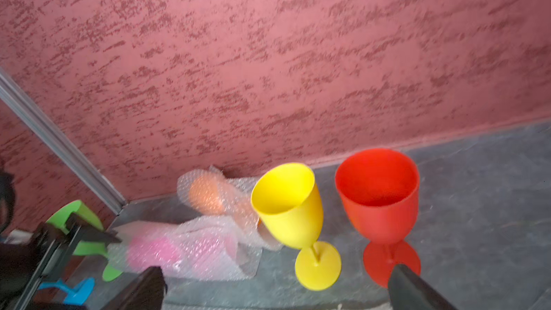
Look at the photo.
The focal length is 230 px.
the red goblet @ x=376, y=193 forward separation from fingertips along the approach axis	186 millimetres.
L/R offset from the gripper to the red goblet @ x=376, y=193	134 millimetres to the right.
